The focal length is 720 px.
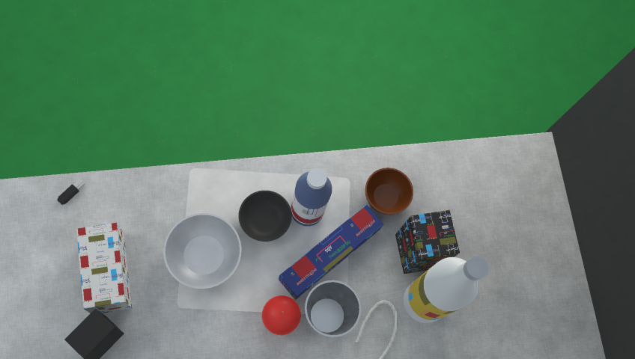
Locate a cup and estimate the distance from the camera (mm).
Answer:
(332, 308), 1229 mm

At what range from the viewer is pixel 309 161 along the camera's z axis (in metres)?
1.31

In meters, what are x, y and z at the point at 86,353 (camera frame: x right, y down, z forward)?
(-0.347, 0.261, 1.087)

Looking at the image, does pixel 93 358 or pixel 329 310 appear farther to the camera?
pixel 329 310

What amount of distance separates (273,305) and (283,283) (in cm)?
6.0

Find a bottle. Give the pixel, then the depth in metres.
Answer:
(444, 288), 1.046 metres

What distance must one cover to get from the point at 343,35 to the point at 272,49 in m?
0.21

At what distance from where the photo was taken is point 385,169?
1283 mm

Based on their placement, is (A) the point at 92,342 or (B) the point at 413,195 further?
(B) the point at 413,195

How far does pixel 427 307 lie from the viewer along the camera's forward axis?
1130 millimetres

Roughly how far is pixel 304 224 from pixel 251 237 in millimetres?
95

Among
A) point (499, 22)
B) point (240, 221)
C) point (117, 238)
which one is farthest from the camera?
point (499, 22)

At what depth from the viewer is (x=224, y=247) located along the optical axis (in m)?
1.24

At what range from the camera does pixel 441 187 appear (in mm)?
1321

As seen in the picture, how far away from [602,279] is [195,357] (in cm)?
70.0

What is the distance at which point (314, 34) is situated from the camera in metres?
2.12

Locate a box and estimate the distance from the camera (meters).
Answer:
[103,268], 1.146 meters

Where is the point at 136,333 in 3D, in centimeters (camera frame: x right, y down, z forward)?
(-29.8, 25.3, 119.2)

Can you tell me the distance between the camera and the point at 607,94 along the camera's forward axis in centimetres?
116.9

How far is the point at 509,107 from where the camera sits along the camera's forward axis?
2103mm
